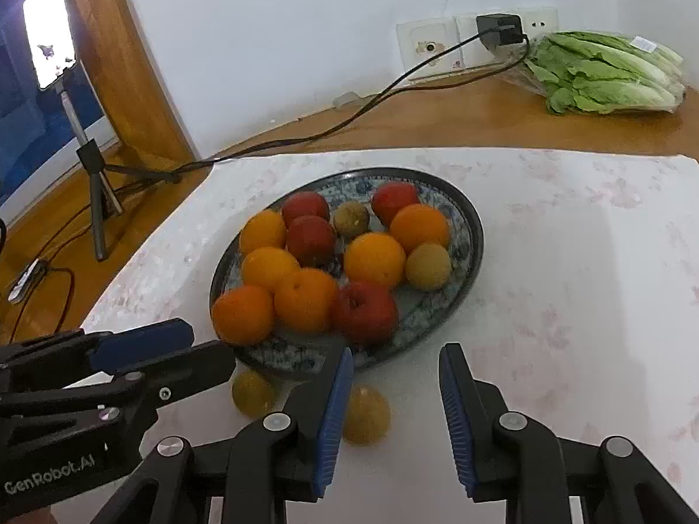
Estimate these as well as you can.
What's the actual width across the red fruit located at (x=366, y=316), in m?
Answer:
0.031 m.
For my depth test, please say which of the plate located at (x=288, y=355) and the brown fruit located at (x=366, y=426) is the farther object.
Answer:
The plate.
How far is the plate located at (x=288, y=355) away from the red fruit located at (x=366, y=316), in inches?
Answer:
2.1 in.
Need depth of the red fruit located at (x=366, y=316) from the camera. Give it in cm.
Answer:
15.6 cm.
